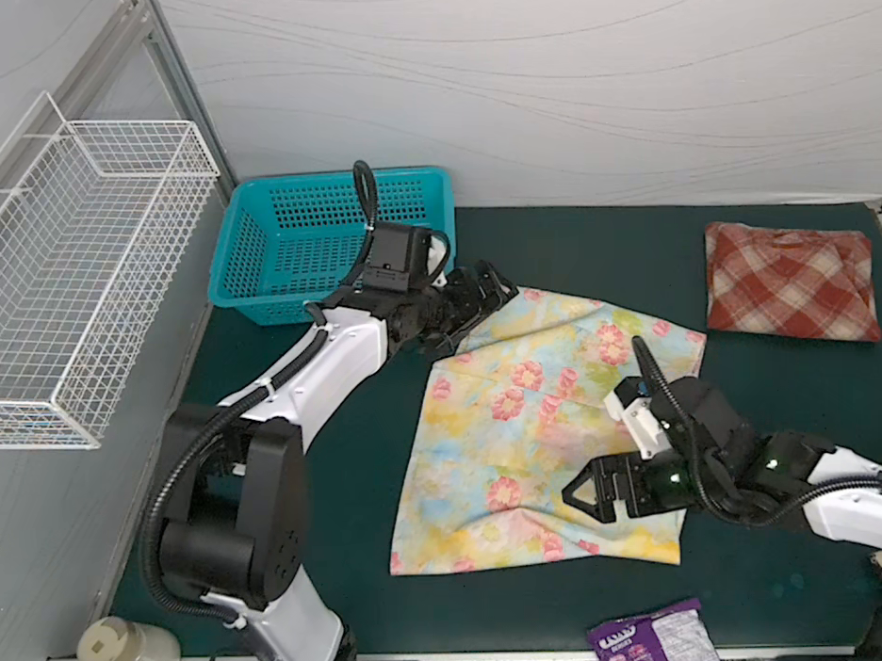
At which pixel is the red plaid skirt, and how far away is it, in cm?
(794, 281), 110.7 cm
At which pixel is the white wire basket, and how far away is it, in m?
(33, 311), 0.701 m
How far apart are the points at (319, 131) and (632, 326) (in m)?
0.603
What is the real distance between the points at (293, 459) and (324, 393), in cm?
8.5
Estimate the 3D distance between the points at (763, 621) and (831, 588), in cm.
9.7
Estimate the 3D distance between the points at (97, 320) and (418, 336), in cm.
30.6
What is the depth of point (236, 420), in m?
0.491
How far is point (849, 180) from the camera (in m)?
1.239
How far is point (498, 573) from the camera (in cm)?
83.4
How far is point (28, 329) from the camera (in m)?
0.690
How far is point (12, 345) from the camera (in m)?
0.679
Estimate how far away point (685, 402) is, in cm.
62.8
